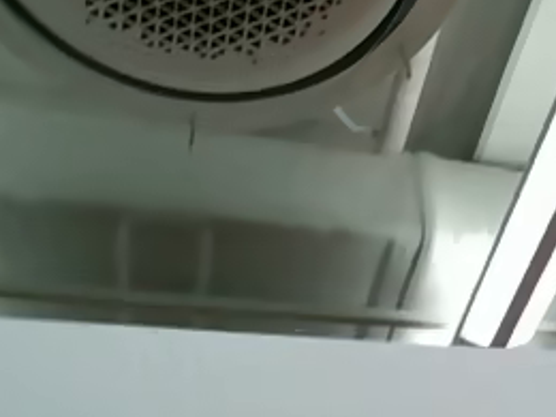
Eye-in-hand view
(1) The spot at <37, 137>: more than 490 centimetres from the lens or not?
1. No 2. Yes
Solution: 1. No
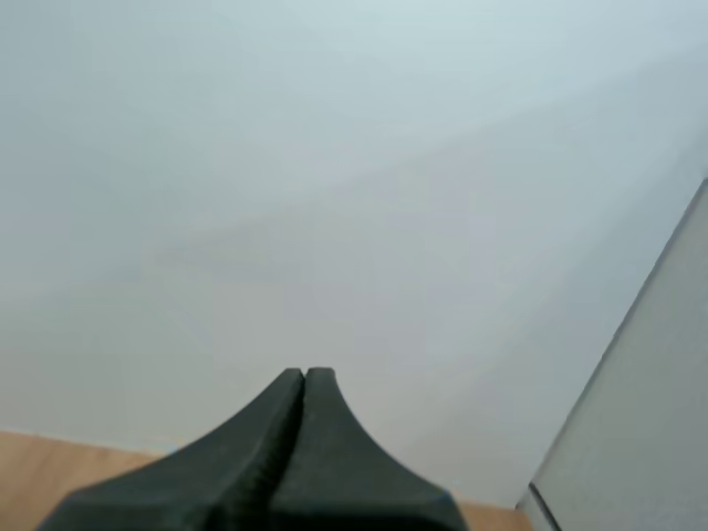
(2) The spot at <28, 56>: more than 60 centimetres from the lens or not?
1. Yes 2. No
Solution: 2. No
